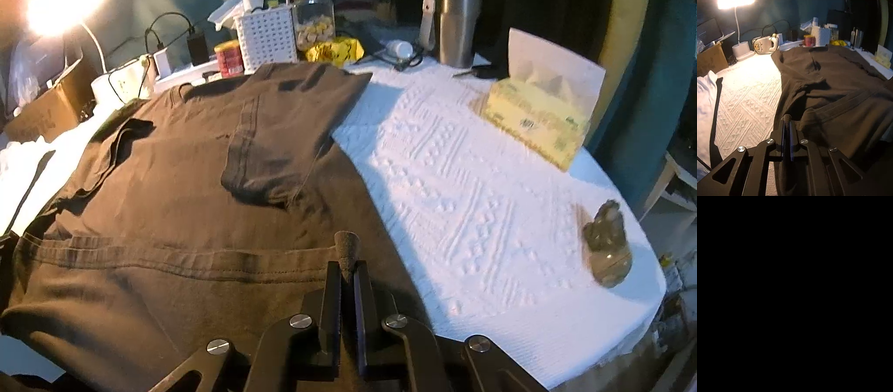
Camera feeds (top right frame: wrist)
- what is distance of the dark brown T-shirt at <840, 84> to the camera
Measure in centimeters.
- 22.9 cm
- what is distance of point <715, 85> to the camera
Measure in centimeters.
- 20.4 cm
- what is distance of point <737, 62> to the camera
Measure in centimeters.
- 33.7 cm
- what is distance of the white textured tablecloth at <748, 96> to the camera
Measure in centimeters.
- 20.3 cm
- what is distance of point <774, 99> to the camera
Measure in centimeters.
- 20.0 cm
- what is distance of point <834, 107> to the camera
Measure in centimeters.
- 17.4 cm
